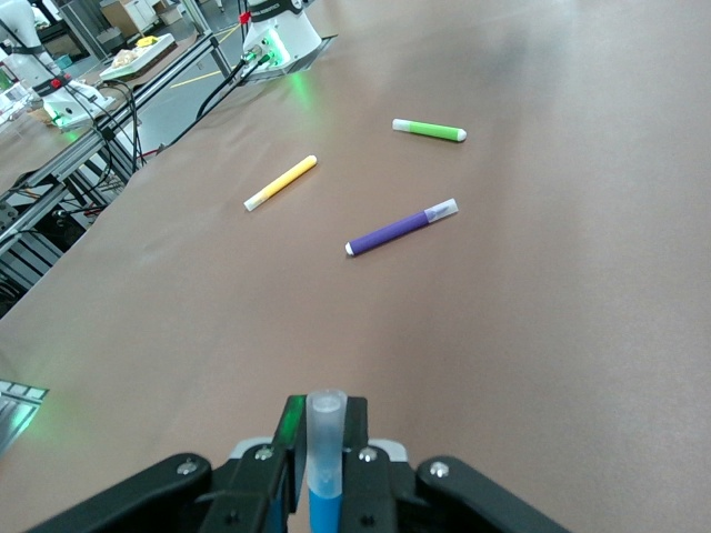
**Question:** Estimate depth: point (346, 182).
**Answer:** 23.7 inches

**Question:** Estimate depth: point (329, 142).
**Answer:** 27.8 inches

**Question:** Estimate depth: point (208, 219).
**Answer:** 26.7 inches

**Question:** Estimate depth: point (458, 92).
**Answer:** 26.1 inches

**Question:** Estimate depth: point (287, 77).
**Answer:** 40.3 inches

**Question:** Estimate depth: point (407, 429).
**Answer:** 12.9 inches

